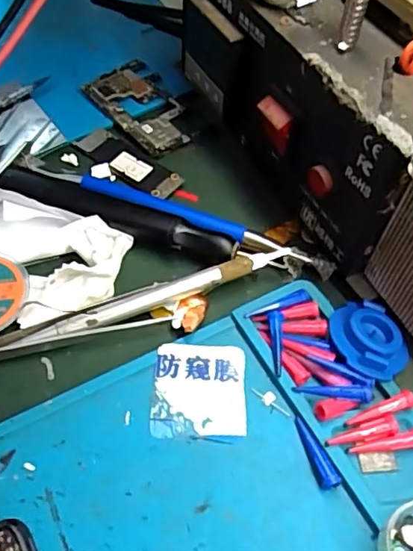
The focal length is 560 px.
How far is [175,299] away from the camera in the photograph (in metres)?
0.25

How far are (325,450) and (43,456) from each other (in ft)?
0.35

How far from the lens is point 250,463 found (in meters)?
0.21

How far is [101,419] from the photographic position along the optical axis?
8.68 inches

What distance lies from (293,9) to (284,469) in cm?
18.5

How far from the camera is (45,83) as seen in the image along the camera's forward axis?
0.33 metres

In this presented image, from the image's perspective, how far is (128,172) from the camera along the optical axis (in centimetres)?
29.6

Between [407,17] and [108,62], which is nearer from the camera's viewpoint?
[407,17]

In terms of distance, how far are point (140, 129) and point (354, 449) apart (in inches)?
7.81

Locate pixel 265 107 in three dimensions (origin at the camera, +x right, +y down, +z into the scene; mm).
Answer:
(26, -74, 247)

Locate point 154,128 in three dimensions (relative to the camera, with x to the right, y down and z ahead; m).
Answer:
(-0.029, -0.083, 0.311)

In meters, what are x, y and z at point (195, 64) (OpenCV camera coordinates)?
(-0.006, -0.111, 0.292)

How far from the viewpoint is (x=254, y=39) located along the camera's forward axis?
0.795ft

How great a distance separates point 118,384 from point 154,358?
0.02 meters

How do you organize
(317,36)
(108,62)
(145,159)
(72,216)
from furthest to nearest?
(108,62), (145,159), (72,216), (317,36)

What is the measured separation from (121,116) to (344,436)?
0.685ft

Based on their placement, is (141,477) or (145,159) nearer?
(141,477)

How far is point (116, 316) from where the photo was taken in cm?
24.1

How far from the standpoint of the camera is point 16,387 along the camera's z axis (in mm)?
229

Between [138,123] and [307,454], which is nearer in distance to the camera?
[307,454]

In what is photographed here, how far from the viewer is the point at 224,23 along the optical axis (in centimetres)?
25.6

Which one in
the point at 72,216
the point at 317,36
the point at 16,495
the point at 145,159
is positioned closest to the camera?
the point at 16,495

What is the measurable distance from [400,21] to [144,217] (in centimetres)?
13.5
